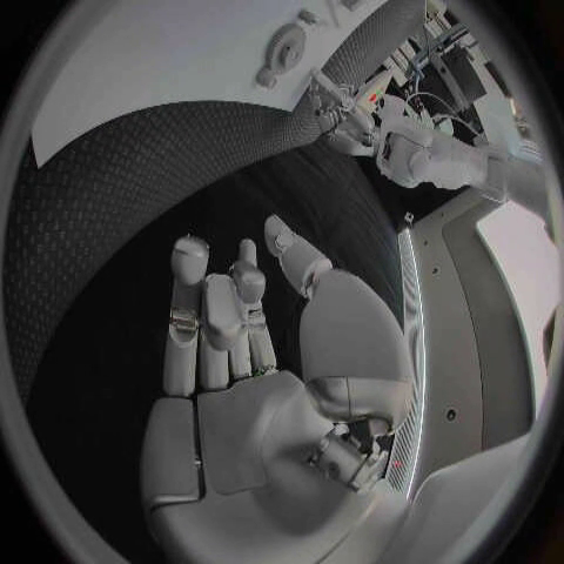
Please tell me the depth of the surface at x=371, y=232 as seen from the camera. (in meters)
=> 1.678 m from the camera.
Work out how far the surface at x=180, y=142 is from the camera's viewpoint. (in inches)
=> About 5.3 in.
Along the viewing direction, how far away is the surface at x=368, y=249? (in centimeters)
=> 151.5 cm.
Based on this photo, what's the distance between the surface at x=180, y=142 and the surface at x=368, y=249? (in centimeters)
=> About 175.8 cm.
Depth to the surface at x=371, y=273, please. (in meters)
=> Roughly 1.436 m from the viewpoint.
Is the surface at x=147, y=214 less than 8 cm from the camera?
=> nope
